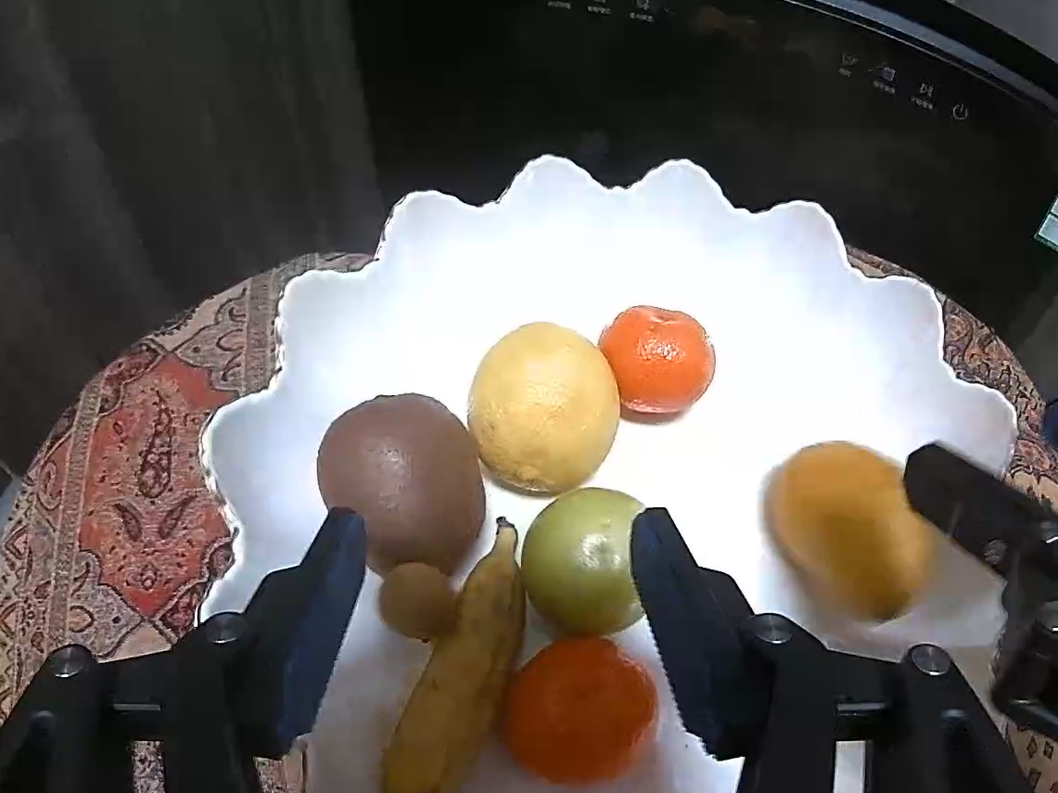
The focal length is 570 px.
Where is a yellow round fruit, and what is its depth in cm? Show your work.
Location: (542, 398)
Edges: (523, 489), (564, 328)
Apparent size = sqrt((564 - 523)**2 + (489 - 328)**2) = 166 px
Physical size ~ 5.7 cm
Distance from the camera = focal length * physical size / apparent size = 570 * 5.7 / 166 = 19.6 cm
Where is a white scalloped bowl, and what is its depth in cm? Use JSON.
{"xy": [821, 348], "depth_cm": 22.3}
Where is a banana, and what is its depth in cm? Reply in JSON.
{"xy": [450, 711], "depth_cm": 13.3}
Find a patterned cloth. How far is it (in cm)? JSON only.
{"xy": [115, 540], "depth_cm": 20.6}
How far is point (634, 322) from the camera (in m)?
0.213
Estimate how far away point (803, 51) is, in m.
0.272
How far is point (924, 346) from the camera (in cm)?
18.8
